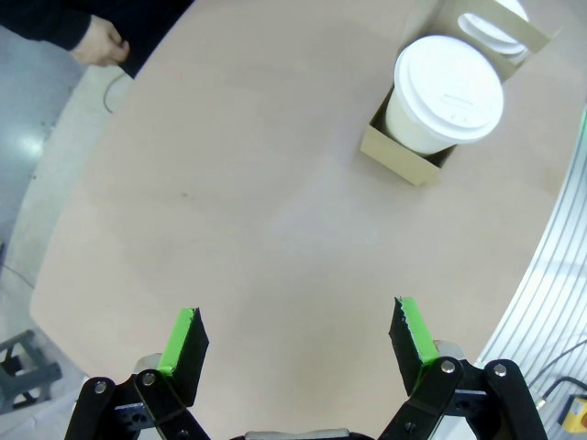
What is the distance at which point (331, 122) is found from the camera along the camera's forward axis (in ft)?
1.290

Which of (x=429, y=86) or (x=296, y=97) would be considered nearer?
(x=429, y=86)

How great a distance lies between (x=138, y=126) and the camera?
16.30 inches

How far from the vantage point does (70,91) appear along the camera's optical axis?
1434 mm

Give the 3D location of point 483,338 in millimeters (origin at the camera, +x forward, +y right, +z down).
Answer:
(369, 250, 149)

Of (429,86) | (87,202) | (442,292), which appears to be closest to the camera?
(429,86)

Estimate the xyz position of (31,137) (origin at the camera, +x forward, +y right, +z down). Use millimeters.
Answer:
(1428, -1489, -495)

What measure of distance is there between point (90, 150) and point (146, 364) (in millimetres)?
1673

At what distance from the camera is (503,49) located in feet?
0.647

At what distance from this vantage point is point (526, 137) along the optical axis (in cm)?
37.3

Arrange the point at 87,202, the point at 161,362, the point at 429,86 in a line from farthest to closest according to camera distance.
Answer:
1. the point at 87,202
2. the point at 429,86
3. the point at 161,362

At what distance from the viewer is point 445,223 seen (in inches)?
14.92

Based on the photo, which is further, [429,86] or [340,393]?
[340,393]

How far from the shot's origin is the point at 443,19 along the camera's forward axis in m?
0.208

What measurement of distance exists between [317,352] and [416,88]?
312mm

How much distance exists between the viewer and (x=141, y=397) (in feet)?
0.276

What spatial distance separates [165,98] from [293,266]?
284mm

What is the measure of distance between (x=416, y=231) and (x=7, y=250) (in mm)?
2161

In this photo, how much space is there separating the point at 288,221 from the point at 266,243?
0.037 meters

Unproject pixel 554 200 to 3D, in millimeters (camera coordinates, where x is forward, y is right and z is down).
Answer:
(367, 369, -35)

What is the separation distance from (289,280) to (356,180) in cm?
14.3

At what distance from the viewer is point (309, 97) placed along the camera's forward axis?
0.396 metres

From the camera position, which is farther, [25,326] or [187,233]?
[25,326]
